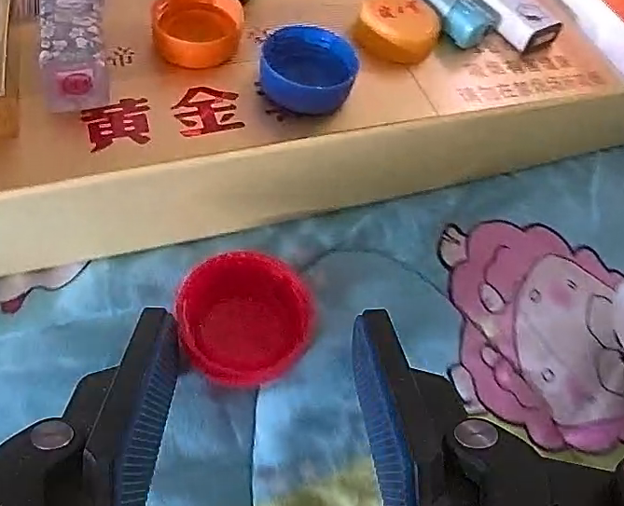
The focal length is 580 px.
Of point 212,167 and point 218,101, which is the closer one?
point 212,167

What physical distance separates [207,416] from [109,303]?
0.116 ft

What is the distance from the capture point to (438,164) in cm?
15.4

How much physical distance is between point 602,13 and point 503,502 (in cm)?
23.3

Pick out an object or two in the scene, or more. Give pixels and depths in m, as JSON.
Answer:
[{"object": "red cap", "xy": [245, 318], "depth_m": 0.135}, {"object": "cardboard tray", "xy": [243, 204], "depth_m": 0.136}]

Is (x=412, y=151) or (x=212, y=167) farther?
(x=412, y=151)

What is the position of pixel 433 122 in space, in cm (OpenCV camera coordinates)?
(3.0, -3.1, 13.5)

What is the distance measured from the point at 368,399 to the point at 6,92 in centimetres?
12.5

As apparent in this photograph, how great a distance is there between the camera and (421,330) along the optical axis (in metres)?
0.143

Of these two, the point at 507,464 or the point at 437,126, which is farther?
the point at 437,126

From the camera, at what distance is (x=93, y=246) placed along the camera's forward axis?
13.0cm

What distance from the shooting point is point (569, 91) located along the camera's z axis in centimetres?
20.5

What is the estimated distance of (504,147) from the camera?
159 millimetres

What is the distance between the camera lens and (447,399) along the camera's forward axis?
3.73 inches

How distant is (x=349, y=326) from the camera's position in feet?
0.459

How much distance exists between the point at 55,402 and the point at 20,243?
0.037m

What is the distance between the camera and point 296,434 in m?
0.125

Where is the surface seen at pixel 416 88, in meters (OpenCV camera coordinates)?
(0.036, -0.055, 0.189)
